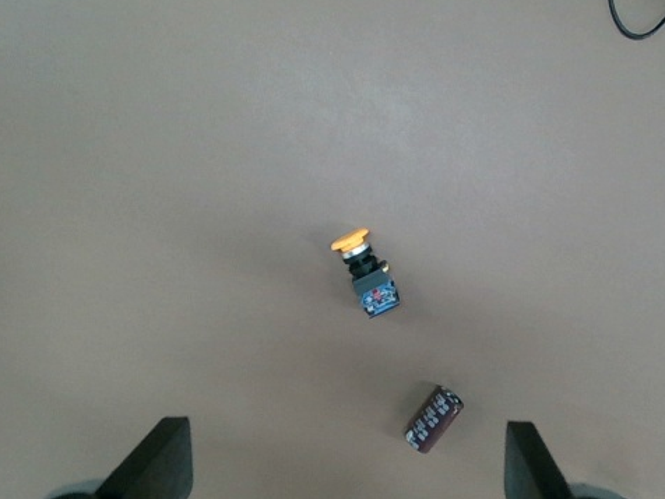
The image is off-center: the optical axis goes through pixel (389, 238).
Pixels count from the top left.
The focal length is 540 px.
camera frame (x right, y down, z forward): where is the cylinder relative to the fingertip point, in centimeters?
(5.5, 11.6, 36.0)
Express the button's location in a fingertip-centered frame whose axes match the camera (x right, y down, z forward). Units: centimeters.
(-1.2, -3.4, 34.5)
